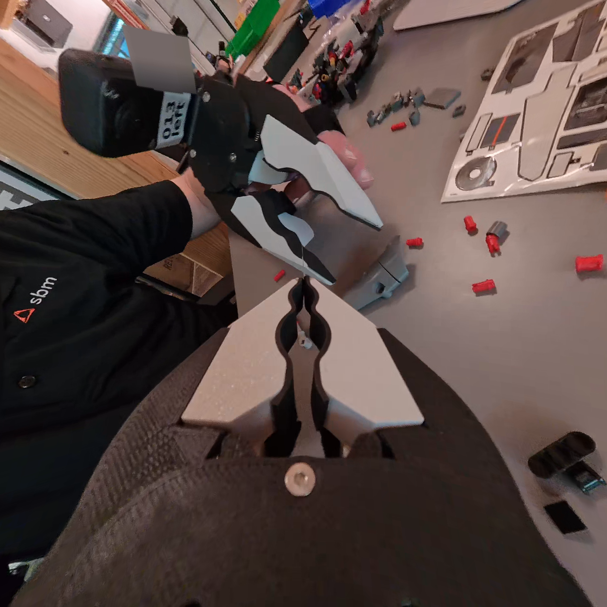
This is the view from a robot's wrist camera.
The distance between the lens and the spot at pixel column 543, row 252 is 13.1 centimetres.
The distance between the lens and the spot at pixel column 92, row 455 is 25.5 centimetres.
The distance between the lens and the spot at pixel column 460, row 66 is 23.4 centimetres.
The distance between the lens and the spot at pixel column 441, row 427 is 6.3 centimetres.
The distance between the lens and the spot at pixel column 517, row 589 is 3.8 centimetres.
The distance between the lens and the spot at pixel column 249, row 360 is 8.1 centimetres.
